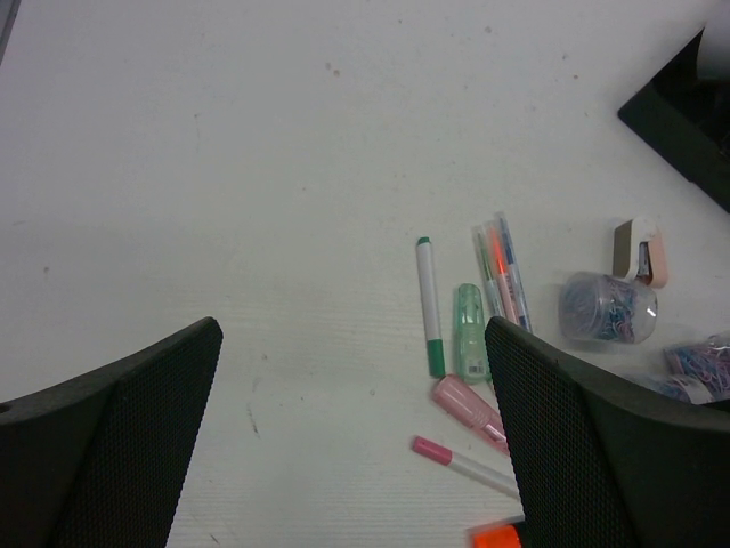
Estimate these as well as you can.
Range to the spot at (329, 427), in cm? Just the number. 35.2
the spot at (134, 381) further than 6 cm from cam yes
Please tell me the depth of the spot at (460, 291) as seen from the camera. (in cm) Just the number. 39.0
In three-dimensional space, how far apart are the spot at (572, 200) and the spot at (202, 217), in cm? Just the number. 35.0
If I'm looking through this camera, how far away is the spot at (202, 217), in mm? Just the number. 386
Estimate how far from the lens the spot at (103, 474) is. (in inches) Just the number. 3.5
